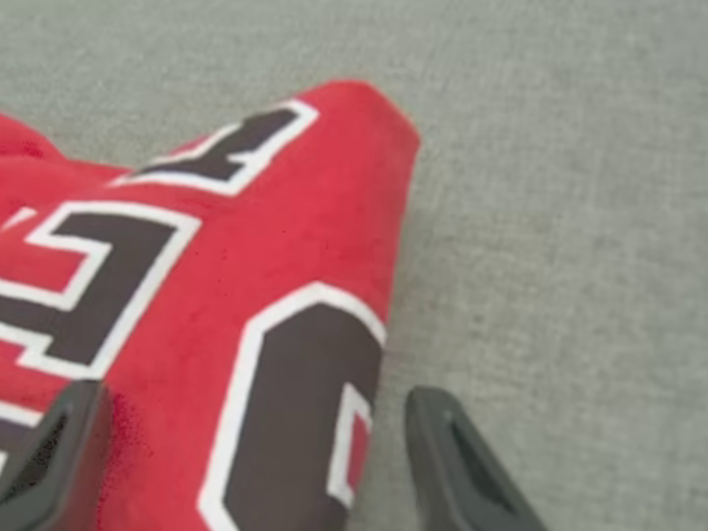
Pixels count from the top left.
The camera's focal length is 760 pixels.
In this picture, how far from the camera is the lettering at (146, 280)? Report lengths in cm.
10.2 cm.
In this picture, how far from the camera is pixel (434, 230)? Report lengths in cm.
15.7 cm.
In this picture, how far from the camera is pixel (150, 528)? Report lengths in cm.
8.4 cm.
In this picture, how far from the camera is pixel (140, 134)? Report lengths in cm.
19.4 cm.
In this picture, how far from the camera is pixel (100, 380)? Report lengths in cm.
9.4 cm.
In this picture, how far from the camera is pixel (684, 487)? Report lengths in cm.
11.2 cm.
